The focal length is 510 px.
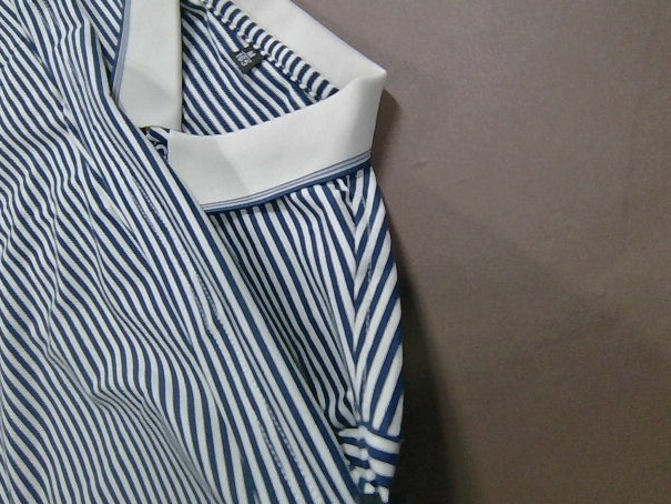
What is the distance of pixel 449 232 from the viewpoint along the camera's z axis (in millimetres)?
222

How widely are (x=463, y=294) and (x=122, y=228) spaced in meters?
0.173

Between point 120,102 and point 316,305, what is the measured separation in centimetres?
16.2

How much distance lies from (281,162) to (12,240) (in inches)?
7.09

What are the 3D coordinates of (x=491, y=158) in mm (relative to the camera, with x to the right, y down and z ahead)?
(67, -40, 220)

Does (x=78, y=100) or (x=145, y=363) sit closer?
(x=145, y=363)

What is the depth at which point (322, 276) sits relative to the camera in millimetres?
228

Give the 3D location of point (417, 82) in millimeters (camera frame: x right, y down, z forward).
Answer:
(38, -78, 237)

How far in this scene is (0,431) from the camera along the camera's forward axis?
290 millimetres

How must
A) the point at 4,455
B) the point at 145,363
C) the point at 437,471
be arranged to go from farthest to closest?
the point at 4,455
the point at 145,363
the point at 437,471

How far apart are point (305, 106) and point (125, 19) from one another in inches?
4.95

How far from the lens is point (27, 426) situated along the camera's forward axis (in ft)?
0.935

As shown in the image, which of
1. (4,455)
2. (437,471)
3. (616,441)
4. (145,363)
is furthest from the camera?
(4,455)

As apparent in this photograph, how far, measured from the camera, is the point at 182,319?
0.238 m

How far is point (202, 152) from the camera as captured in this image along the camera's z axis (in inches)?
10.13

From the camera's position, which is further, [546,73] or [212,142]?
[212,142]

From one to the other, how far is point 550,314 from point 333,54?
154 mm

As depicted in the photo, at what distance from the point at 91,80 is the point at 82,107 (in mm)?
16

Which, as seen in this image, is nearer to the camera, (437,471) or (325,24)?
(437,471)

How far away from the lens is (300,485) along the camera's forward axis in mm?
195

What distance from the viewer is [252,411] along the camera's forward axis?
211mm

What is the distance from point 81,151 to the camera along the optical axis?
289mm

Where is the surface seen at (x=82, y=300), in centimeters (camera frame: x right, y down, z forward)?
(-13.5, 2.6, 27.5)
